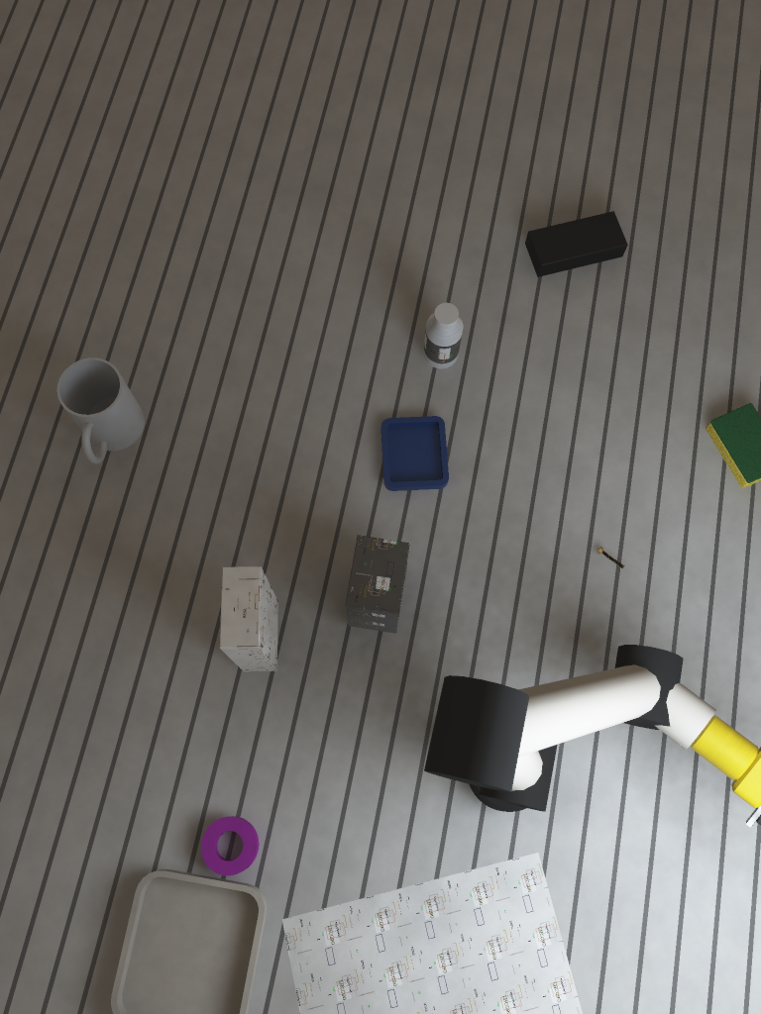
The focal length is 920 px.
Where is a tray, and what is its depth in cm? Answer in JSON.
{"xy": [414, 454], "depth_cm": 119.0}
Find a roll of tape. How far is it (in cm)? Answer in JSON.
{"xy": [212, 843], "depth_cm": 103.0}
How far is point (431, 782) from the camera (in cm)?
106.9
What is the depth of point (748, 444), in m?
1.17
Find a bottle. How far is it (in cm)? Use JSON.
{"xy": [443, 336], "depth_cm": 115.4}
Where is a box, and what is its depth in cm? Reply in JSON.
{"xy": [249, 619], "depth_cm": 94.5}
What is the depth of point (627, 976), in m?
1.01
